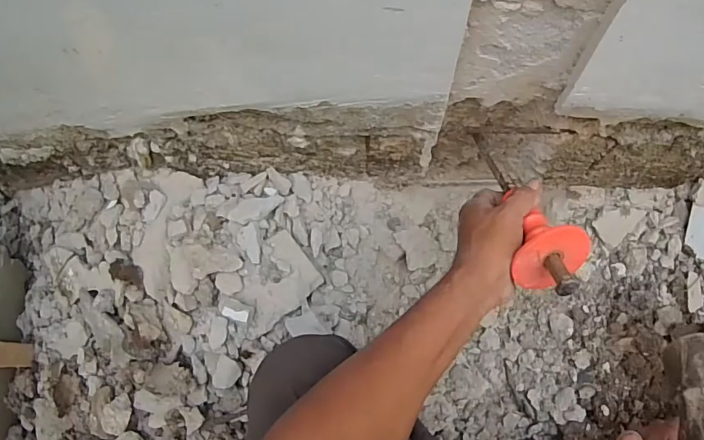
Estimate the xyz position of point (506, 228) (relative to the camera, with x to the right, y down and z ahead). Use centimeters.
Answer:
(13.5, 0.7, 43.3)

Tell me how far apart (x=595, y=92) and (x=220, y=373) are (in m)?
0.508

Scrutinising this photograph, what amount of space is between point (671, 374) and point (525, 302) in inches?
19.03

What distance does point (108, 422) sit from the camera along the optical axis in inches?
21.74

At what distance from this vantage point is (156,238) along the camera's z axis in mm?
605

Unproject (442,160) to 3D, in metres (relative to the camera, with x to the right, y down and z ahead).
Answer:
(0.122, -0.082, 0.682)

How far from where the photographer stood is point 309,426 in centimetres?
37.5

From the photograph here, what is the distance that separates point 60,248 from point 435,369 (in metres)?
0.536

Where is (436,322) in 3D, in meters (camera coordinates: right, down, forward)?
(0.069, 0.086, 0.416)

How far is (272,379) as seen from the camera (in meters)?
0.461

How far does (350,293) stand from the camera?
2.156 ft

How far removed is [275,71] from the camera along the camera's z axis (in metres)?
0.409

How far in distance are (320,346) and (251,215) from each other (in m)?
0.190

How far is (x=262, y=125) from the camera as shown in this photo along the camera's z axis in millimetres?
514

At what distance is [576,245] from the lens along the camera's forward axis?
1.397ft

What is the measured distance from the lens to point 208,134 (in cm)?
53.5
